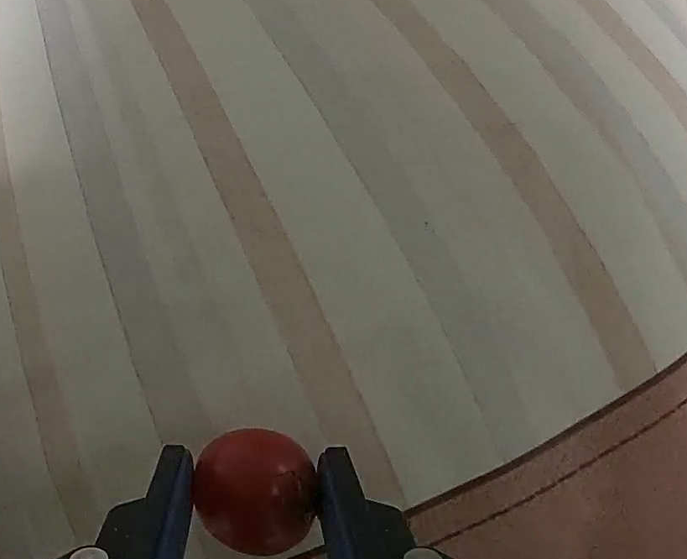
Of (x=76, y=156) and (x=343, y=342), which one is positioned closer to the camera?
(x=343, y=342)

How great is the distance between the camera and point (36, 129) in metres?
0.178

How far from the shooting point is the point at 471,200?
154mm

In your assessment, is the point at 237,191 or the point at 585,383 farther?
the point at 237,191

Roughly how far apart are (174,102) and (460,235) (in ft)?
0.358

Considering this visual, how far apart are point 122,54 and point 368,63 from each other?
99 mm

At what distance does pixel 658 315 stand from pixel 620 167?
0.049 meters

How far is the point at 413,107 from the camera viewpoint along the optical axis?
16.4cm

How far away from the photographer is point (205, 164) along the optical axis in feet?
0.540

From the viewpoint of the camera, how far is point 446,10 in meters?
0.177

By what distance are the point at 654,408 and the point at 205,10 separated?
0.214m

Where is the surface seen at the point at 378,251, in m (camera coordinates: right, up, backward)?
(0.010, 0.008, -0.151)

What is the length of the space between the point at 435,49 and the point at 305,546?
16.6 centimetres

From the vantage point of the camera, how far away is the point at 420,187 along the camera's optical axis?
0.512 ft

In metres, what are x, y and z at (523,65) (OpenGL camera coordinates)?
(0.066, 0.077, -0.167)

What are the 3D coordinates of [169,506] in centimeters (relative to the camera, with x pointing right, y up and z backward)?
(-3.2, -4.2, -8.6)

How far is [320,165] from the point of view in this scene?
161 mm

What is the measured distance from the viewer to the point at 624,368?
13.6 centimetres

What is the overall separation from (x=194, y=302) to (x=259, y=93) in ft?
0.250

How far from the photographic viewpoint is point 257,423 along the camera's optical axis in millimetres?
139

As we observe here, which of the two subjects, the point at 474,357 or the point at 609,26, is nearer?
the point at 474,357
